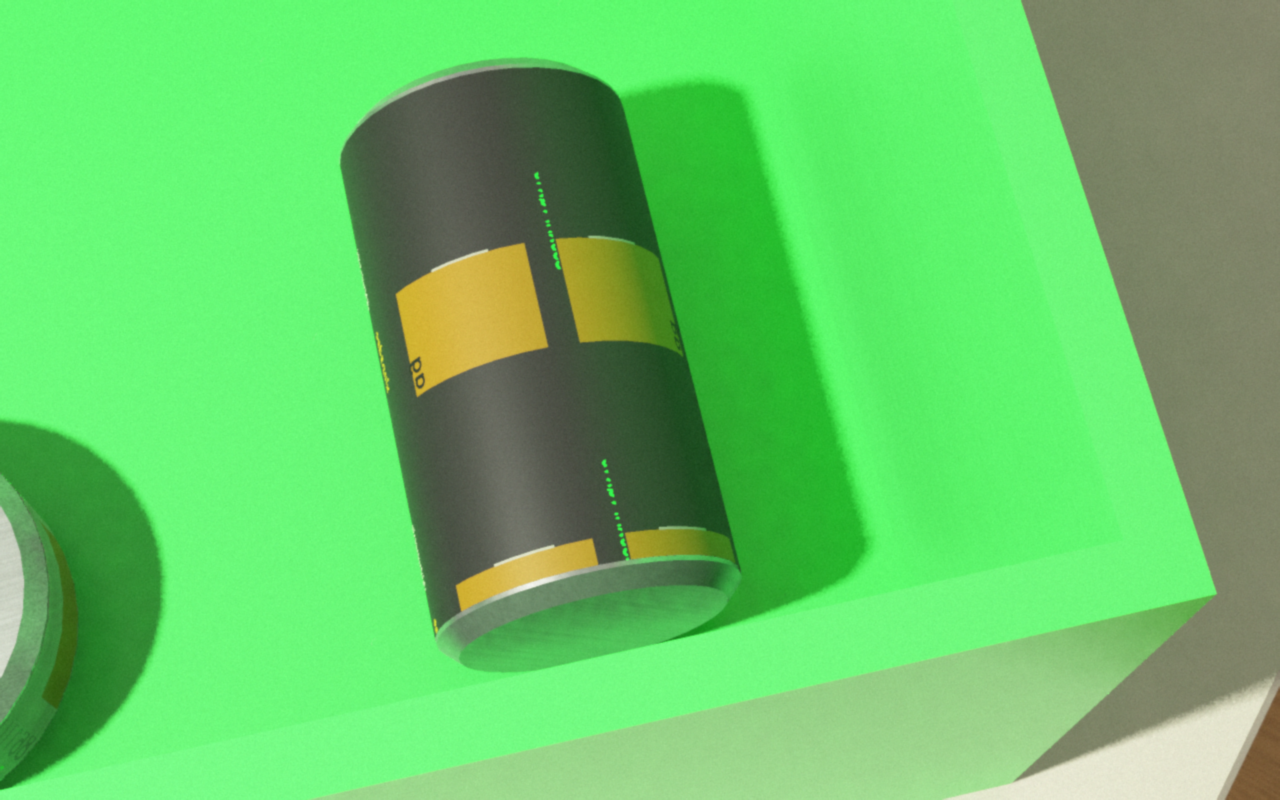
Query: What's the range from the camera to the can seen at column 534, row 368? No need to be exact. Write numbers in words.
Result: four hundred twenty-six millimetres
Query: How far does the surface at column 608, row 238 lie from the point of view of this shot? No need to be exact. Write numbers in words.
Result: four hundred forty-three millimetres
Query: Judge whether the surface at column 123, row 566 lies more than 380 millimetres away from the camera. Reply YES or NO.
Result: YES
